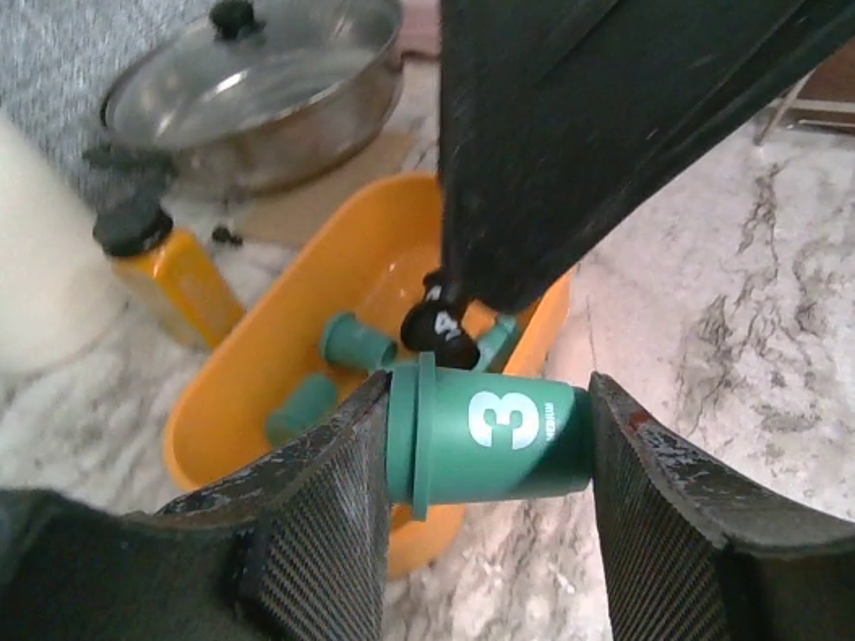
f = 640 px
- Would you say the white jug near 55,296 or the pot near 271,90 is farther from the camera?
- The pot
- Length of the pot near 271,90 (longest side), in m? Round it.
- 0.24 m
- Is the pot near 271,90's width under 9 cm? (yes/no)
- No
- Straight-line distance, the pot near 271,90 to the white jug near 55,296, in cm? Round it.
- 29 cm
